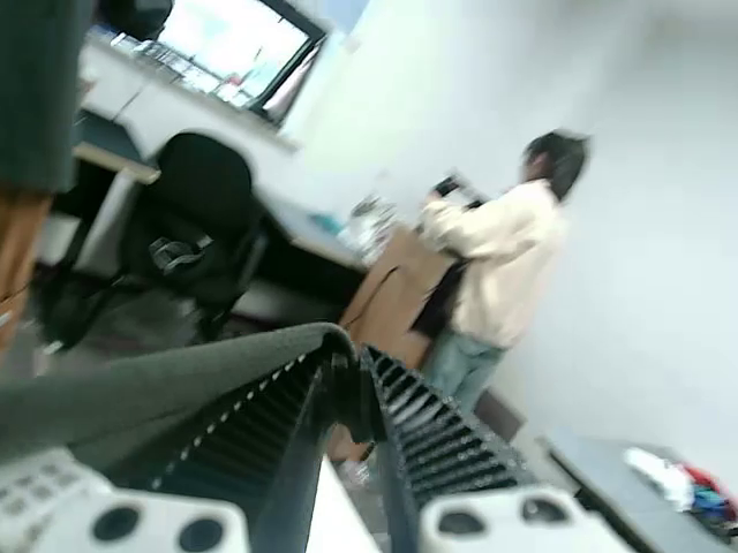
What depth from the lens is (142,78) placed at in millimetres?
1985

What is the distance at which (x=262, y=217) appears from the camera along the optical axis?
208.9 cm

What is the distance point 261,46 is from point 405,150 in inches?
34.05

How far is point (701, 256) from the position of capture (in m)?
2.132

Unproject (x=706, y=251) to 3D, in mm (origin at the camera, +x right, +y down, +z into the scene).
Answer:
(1320, -103, 2119)

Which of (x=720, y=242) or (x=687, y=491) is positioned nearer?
(x=687, y=491)

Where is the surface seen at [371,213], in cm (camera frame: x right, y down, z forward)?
(-4.2, -29.3, 239.8)

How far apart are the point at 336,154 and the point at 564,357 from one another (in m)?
1.460

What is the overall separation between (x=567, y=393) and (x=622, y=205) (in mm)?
911

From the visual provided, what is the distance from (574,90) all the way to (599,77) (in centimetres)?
12.8

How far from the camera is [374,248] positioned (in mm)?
2346

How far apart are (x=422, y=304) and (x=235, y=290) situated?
0.731 metres

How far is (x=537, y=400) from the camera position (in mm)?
2519

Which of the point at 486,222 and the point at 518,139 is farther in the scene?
the point at 518,139

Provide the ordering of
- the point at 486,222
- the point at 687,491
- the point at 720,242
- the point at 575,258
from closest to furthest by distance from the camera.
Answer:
the point at 687,491, the point at 486,222, the point at 720,242, the point at 575,258

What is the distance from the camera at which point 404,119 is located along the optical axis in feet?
8.495

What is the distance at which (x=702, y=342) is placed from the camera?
80.86 inches

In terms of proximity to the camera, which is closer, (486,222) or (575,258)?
(486,222)

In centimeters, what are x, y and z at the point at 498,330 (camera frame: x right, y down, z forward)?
(41.7, 18.8, 184.1)

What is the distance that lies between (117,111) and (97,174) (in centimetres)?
32.6

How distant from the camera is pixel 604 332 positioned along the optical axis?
7.752 feet

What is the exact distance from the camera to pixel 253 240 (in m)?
2.071

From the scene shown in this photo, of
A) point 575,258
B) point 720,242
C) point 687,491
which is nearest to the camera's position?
point 687,491
